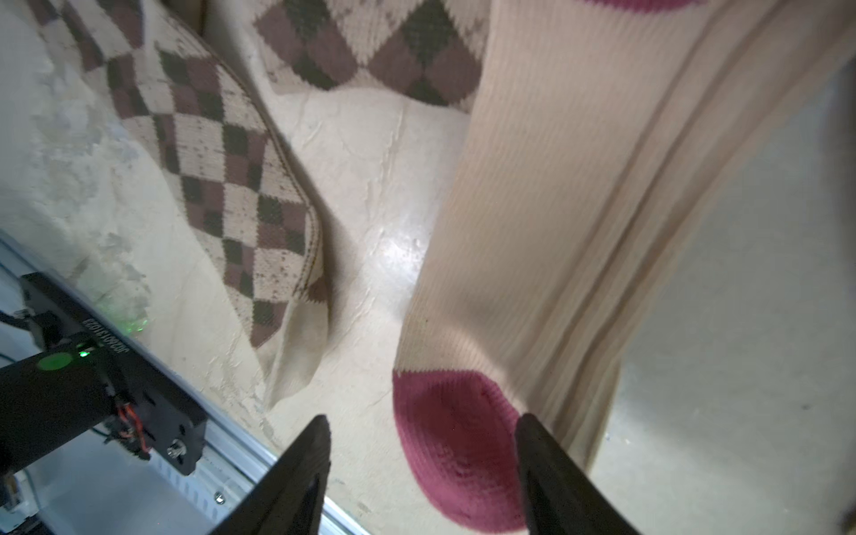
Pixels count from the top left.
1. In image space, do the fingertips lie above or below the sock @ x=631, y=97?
Below.
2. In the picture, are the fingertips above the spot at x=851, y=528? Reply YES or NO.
YES.
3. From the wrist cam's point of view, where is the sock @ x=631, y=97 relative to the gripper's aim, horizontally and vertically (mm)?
54 millimeters to the right, 90 millimeters up.
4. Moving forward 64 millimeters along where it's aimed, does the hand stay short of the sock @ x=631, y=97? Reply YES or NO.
NO.
